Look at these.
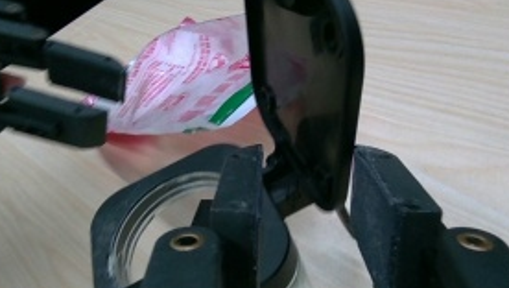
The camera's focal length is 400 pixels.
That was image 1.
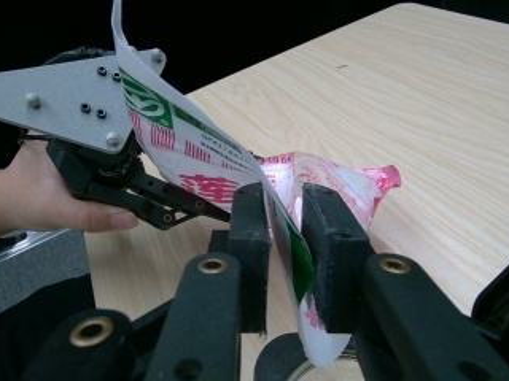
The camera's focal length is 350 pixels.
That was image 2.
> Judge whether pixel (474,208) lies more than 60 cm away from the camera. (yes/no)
no
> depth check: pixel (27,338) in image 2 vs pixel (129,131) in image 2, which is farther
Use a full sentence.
Of the pair pixel (27,338) in image 2 and pixel (129,131) in image 2, the one farther out is pixel (27,338) in image 2.
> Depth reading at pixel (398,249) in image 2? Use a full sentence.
Relative to the camera, pixel (398,249) in image 2 sits at a depth of 26.1 cm.
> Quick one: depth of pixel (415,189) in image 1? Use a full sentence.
From the lens, pixel (415,189) in image 1 is about 8.1 cm away.
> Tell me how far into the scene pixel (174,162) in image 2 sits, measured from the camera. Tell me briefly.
Pixel (174,162) in image 2 sits 13.6 cm from the camera.
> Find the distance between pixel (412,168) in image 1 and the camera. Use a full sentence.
The camera sees pixel (412,168) in image 1 at a depth of 23.9 cm.
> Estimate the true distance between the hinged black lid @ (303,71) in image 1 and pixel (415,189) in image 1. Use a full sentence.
The hinged black lid @ (303,71) in image 1 and pixel (415,189) in image 1 are 5.1 cm apart.
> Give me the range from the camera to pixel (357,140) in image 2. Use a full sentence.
The range from the camera to pixel (357,140) in image 2 is 35.8 cm.
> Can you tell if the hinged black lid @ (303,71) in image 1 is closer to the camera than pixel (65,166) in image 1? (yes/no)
yes
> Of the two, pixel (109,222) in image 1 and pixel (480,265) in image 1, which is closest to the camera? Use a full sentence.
Depth-wise, of pixel (109,222) in image 1 and pixel (480,265) in image 1, the nearer is pixel (480,265) in image 1.
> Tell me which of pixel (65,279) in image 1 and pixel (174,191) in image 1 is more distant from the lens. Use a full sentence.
Between pixel (174,191) in image 1 and pixel (65,279) in image 1, the one that lies farther from the camera is pixel (65,279) in image 1.
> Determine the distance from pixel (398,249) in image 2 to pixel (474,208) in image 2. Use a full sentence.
Between pixel (398,249) in image 2 and pixel (474,208) in image 2, the distance is 7.3 cm.
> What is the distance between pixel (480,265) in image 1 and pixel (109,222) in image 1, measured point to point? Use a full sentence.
Measured point to point, pixel (480,265) in image 1 and pixel (109,222) in image 1 are 14.3 cm apart.
